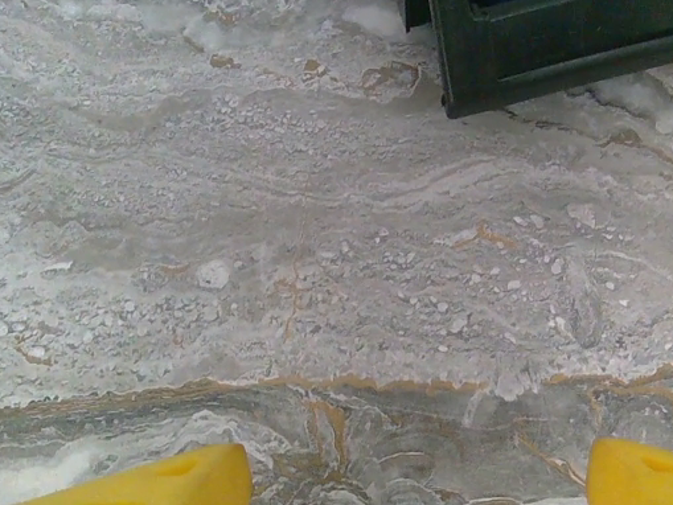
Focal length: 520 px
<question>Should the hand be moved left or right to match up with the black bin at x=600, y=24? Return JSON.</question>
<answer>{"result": "right"}</answer>
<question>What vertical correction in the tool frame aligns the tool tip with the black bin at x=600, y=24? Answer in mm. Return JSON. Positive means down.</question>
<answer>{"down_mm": -73}</answer>
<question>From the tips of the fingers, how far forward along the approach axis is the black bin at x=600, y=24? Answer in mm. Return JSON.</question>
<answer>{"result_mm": 101}</answer>
